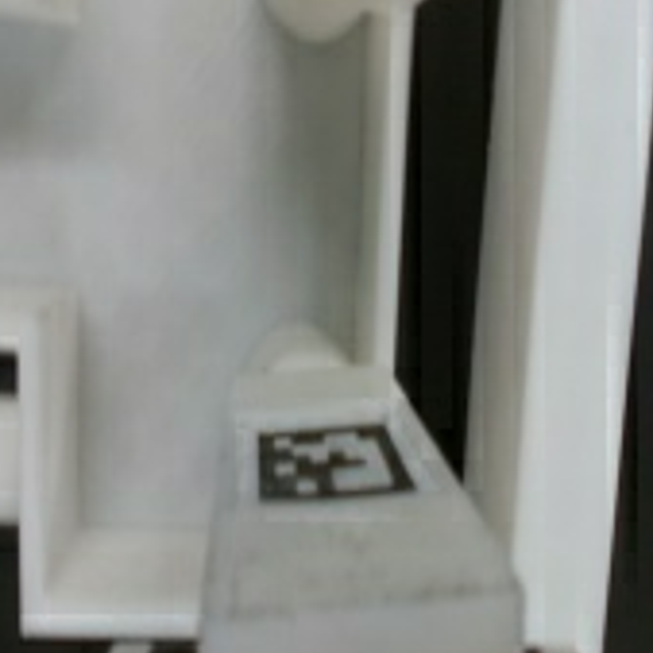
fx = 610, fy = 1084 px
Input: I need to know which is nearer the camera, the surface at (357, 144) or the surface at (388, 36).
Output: the surface at (388, 36)
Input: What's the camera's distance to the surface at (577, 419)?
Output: about 12.3 cm
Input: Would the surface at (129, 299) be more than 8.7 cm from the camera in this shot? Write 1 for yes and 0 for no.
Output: 1
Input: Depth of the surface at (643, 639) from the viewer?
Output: about 15.9 cm
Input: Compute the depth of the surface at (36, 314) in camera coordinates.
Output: about 11.5 cm
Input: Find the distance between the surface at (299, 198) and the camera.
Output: about 14.1 cm
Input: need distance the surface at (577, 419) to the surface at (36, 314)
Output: about 10.6 cm
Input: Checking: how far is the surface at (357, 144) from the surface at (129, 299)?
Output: about 5.6 cm
